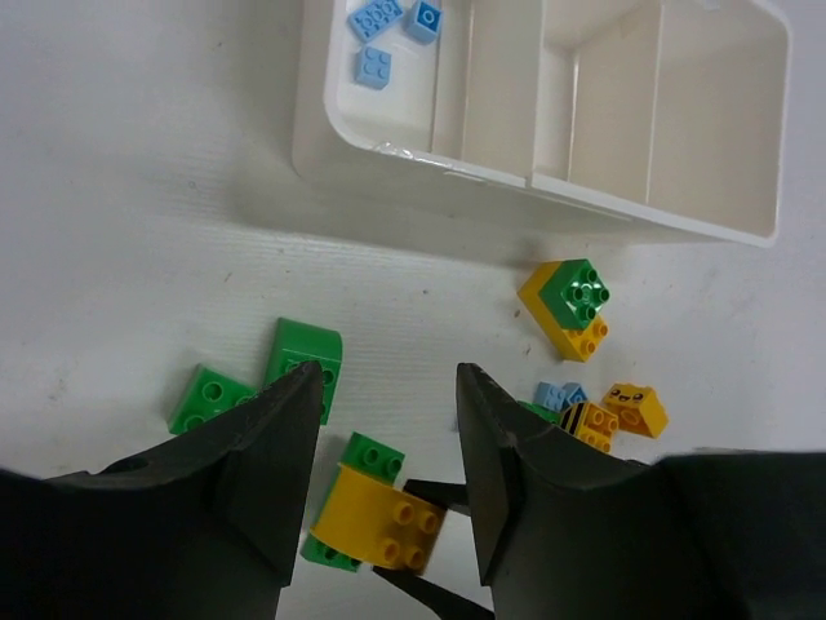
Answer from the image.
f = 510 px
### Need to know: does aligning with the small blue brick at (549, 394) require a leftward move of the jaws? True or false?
False

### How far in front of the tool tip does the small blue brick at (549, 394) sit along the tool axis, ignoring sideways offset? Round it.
3 in

